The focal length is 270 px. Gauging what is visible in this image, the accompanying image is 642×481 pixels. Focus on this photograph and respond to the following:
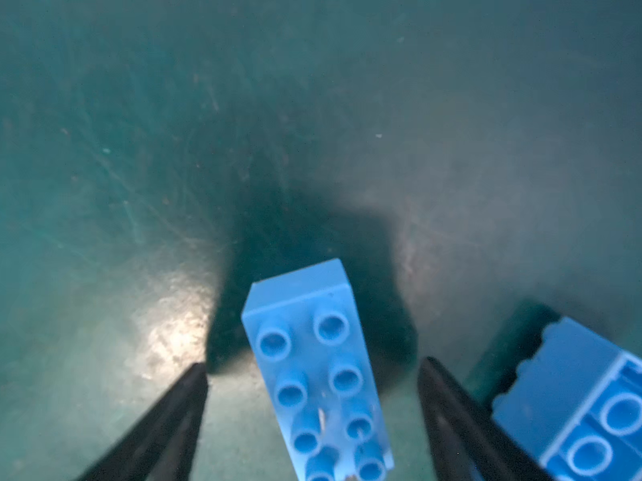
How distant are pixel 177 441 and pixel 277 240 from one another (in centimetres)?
6.3

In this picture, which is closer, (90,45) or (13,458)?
(90,45)

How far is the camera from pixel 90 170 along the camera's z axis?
0.254 feet

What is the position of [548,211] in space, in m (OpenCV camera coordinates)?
(0.077, -0.010, 0.097)

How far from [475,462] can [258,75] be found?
4.33 inches

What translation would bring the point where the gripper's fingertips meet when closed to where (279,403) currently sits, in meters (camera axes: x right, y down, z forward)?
(-0.004, -0.002, -0.020)

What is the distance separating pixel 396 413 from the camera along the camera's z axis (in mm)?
114

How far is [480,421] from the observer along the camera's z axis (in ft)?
0.235

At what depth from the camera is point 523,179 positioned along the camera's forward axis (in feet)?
0.305

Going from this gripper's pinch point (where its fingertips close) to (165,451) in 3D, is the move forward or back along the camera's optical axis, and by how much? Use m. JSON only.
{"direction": "back", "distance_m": 0.027}

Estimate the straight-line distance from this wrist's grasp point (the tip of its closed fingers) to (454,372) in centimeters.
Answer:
6.0

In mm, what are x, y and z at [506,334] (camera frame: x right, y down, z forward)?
(69, 33, 109)

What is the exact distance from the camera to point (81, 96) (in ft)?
0.236

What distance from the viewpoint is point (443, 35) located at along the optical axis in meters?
0.078

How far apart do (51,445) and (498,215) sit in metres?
0.184

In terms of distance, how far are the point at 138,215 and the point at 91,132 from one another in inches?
1.03

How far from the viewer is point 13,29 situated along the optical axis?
0.215 ft

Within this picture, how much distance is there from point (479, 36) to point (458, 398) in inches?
3.81

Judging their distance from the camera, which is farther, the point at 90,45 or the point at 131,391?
the point at 131,391

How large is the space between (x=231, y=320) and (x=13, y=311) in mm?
74

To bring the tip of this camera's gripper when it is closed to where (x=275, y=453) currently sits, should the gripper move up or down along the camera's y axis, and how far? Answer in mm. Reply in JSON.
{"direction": "down", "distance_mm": 36}

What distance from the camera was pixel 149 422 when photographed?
0.066m

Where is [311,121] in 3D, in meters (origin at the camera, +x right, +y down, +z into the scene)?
(-0.003, -0.034, 0.081)

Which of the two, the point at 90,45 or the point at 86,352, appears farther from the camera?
the point at 86,352

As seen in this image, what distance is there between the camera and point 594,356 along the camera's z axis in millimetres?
90
